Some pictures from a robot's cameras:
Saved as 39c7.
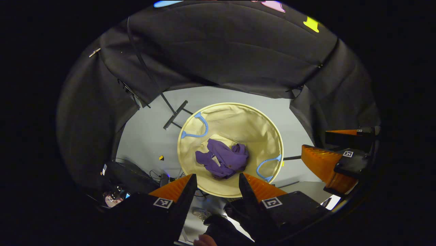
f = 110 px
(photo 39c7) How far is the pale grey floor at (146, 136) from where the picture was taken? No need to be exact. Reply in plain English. Around 70 cm.
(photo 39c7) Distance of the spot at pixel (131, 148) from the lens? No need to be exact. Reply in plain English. Somewhere near 65 cm.
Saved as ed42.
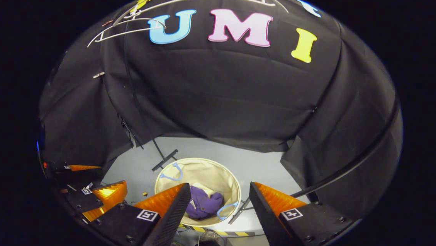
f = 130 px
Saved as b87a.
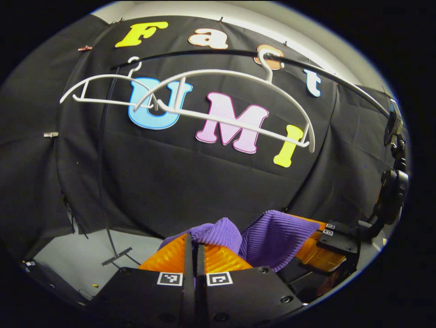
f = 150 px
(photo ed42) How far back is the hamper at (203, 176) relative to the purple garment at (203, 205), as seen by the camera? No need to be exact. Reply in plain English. Looks like 13 cm.
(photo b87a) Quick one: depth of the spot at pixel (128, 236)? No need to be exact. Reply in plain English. Depth: 86 cm.
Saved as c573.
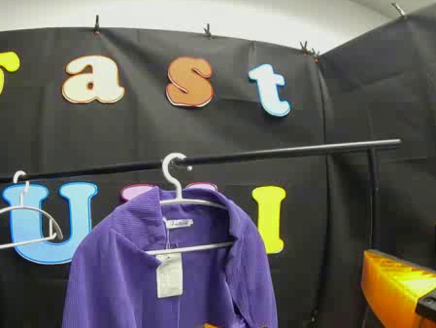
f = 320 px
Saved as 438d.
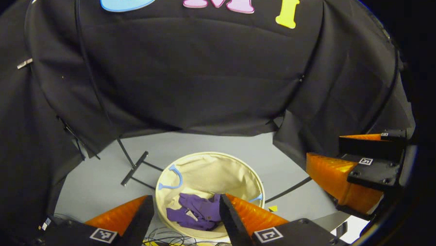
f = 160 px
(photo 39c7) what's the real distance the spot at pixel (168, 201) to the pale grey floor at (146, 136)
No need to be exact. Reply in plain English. Close to 82 cm.
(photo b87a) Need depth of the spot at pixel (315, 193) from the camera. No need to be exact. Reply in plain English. Around 91 cm.
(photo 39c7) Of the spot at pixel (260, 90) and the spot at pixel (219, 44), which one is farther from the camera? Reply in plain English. The spot at pixel (260, 90) is further.
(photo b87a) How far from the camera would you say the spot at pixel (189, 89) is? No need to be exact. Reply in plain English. Close to 63 cm.
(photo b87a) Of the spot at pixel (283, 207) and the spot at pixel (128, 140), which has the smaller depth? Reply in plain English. That's the spot at pixel (128, 140).
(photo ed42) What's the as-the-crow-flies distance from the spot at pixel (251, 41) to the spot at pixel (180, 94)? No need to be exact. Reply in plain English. I get 58 cm.
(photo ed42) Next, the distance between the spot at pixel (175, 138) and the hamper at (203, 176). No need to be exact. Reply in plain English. Looks like 69 cm.
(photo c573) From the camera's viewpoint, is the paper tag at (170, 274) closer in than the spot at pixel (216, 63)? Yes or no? Yes.
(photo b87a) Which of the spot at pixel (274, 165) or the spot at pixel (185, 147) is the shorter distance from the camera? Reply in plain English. Looks like the spot at pixel (185, 147).
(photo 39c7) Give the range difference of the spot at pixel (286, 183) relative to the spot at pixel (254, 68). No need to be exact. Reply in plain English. Close to 10 cm.
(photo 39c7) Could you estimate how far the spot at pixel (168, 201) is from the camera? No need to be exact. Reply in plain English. The depth is 7 cm.
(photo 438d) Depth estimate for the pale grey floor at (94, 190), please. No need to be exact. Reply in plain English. Looks like 66 cm.
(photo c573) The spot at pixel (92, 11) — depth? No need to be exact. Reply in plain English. 119 cm or so.
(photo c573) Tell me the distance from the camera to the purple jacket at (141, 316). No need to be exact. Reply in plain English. Somewhere near 49 cm.
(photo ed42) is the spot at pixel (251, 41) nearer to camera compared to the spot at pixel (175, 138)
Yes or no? Yes.
